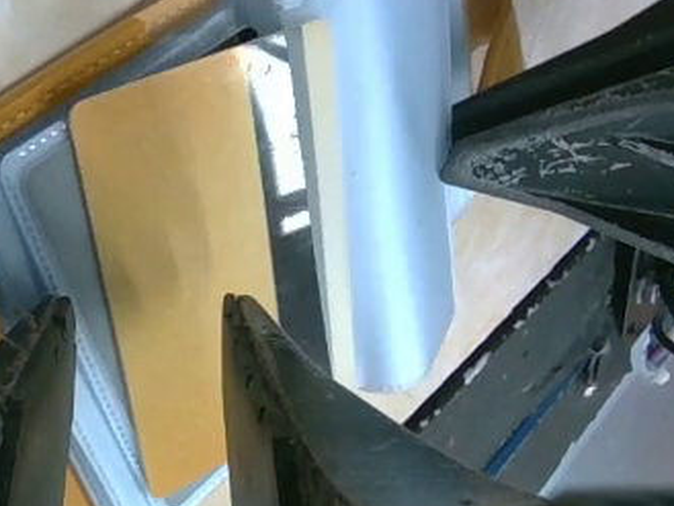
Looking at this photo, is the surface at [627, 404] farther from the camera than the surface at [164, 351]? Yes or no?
yes
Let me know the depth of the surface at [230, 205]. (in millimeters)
164
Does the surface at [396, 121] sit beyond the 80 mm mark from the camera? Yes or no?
yes
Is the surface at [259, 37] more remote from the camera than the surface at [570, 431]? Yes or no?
no
